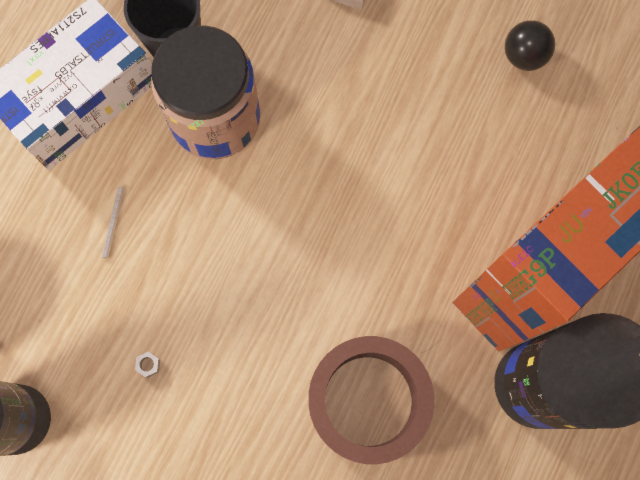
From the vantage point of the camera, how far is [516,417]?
72.0cm

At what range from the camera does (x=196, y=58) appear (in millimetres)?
695

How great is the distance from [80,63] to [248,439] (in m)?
0.359

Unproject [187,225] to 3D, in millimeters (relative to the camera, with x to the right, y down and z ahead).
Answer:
(-121, -13, 779)

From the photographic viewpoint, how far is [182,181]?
0.788 meters

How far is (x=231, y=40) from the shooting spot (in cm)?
69.8

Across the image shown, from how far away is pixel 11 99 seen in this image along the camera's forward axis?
0.738m

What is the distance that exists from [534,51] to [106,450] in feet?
1.700

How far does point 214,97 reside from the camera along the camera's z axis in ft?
2.255

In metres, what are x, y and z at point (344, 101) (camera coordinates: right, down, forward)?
(0.023, -0.131, 0.805)

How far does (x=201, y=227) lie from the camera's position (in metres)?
0.778

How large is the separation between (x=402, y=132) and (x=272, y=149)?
4.83 inches

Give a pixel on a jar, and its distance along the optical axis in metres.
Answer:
(206, 91), 0.688 metres

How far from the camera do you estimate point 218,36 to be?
69.9cm

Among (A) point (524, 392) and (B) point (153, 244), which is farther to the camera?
(B) point (153, 244)

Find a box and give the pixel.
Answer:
[562,255]

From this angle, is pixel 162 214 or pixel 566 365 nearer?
pixel 566 365

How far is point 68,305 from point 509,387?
0.390m

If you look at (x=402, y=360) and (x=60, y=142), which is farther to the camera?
(x=60, y=142)
